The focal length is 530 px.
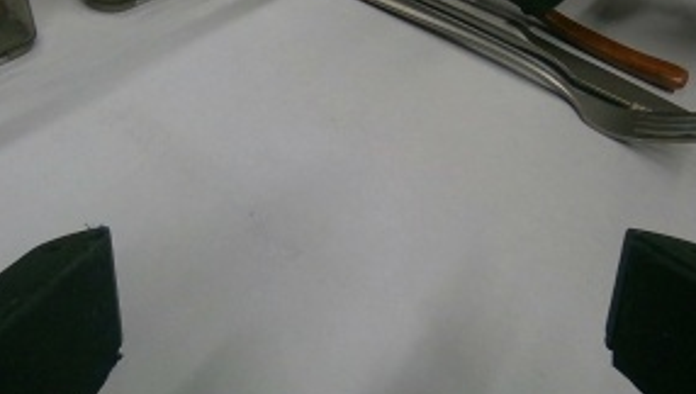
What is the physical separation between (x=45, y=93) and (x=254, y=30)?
8.2 centimetres

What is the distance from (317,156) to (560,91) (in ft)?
0.379

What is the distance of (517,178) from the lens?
7.44 inches

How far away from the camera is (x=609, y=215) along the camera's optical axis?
18.7 centimetres

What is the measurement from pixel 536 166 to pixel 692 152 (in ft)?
0.258

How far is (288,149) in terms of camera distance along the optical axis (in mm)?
172

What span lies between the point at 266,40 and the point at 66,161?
92 mm

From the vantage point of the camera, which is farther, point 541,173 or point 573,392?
point 541,173

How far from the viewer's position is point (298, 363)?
12.7cm

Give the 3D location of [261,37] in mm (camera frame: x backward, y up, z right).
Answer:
(-207, 62, -34)

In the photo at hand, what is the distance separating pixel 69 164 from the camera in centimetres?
14.9

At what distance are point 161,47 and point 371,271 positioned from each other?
114 mm

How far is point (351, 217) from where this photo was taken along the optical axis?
0.160 m

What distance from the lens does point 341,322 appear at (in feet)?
0.450

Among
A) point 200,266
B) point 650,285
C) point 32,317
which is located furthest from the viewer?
point 200,266

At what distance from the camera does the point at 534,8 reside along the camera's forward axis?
0.801ft

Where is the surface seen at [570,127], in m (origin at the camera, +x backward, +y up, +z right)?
(-0.216, 0.027, 0.088)

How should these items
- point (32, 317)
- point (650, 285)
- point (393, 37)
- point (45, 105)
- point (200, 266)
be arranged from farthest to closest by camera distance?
point (393, 37), point (45, 105), point (200, 266), point (650, 285), point (32, 317)

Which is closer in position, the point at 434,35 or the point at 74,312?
the point at 74,312

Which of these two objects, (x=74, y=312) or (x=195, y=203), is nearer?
(x=74, y=312)

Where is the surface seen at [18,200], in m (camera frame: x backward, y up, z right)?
(-0.137, -0.001, -0.089)

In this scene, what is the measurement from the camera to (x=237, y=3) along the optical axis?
21.8 centimetres

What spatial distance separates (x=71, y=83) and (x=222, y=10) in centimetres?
7.1
